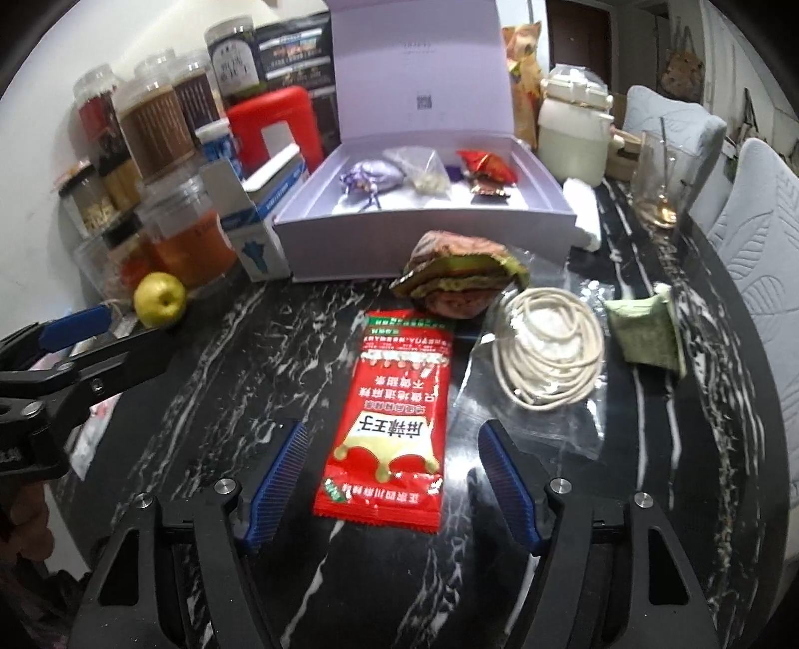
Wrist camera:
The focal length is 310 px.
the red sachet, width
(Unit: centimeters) 5.4 cm
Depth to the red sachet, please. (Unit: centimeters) 15.2 cm
